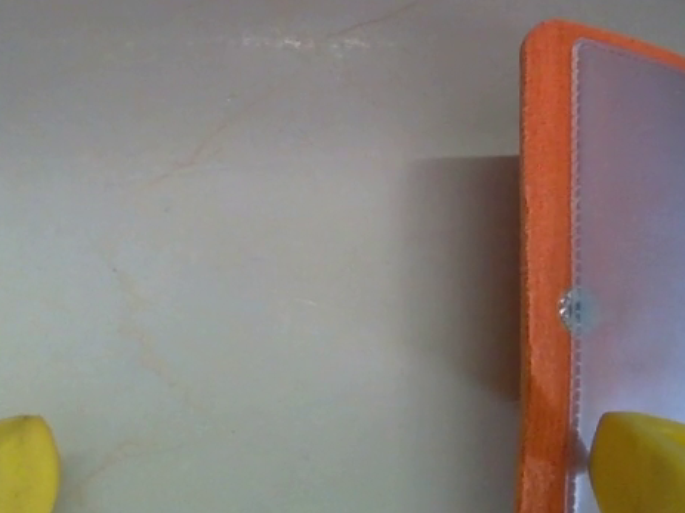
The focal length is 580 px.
So is the card holder at 545,244 further from the camera than 50 millimeters, would you say? (Y/N)
Y

depth of the surface at 360,466
Measure in mm.
114 millimeters

Depth reading at the surface at 530,102? Measure in mm.
101 millimeters

What's the depth of the surface at 554,107 in this frame? Measure in mm.
102 millimeters

Please tell me whether the surface at 642,386 or the surface at 517,39 is farther from the camera.
the surface at 517,39

Now find how far the surface at 596,241 is from the surface at 360,466. Measure in mm.
60 millimeters

